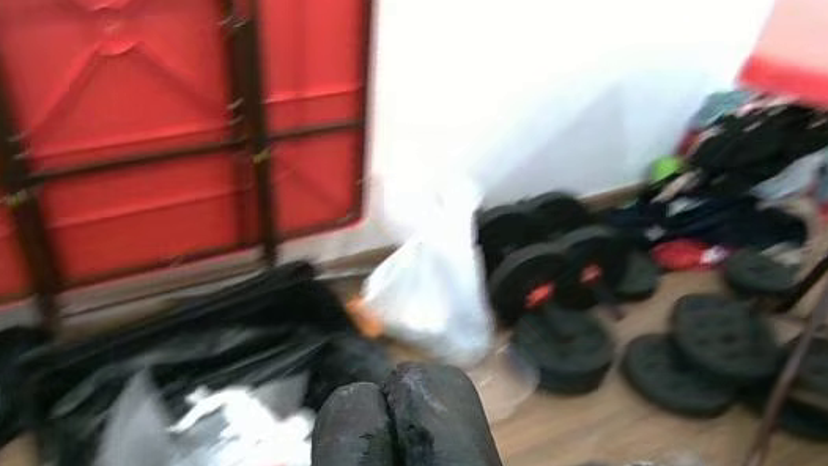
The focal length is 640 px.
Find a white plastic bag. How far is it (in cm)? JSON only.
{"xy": [425, 292], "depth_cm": 127.1}
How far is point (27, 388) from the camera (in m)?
0.842
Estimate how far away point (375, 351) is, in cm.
93.5
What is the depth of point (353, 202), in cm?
130.2
